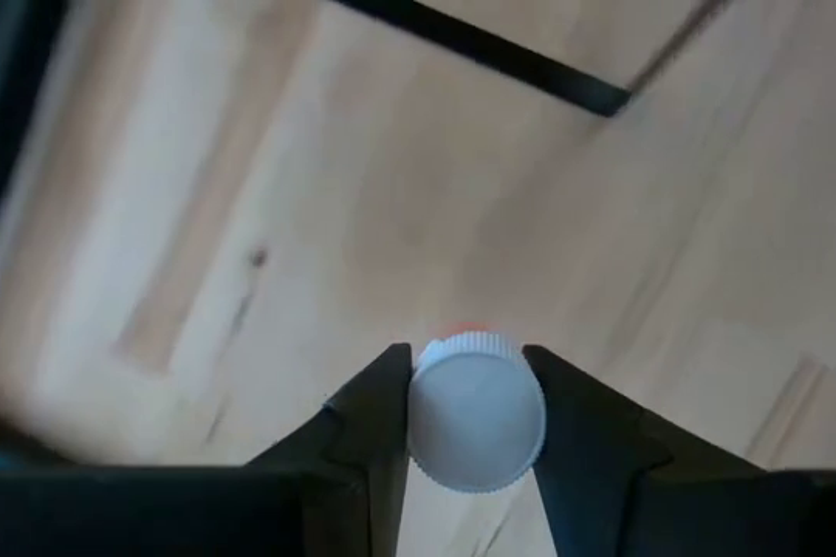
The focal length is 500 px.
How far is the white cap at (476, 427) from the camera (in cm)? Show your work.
Physical size ≈ 2.9 cm
Opposite edges: (476, 331), (476, 492)
Size in pixels = 492 - 331 = 161 px
Depth = focal length * physical size / size in pixels = 500 * 2.9 / 161 = 9.0 cm
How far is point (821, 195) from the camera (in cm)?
16.9
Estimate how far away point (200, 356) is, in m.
0.206
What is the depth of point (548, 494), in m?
0.088
